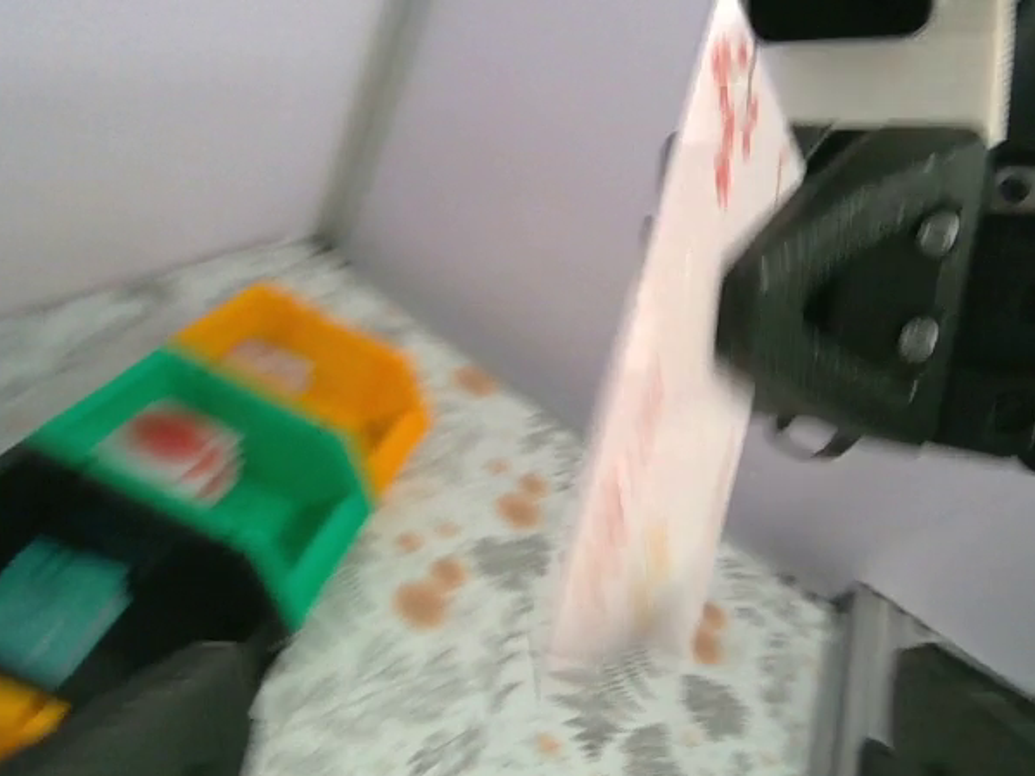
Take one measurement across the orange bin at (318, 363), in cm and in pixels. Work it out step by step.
Actual size ≈ 18.4 cm
Opposite edges: (226, 303), (416, 445)
Size in the image = √((416 − 226)² + (445 − 303)²) = 237 px
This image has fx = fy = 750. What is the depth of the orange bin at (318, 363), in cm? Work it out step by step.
Distance = focal length × actual size ÷ size in the image = 750 × 18.4 ÷ 237 = 58.2 cm
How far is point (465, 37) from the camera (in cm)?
73.9
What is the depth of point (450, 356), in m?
0.793
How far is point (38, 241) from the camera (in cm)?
55.4
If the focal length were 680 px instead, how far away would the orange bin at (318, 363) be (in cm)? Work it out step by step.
Distance = focal length × actual size ÷ size in the image = 680 × 18.4 ÷ 237 = 52.8 cm
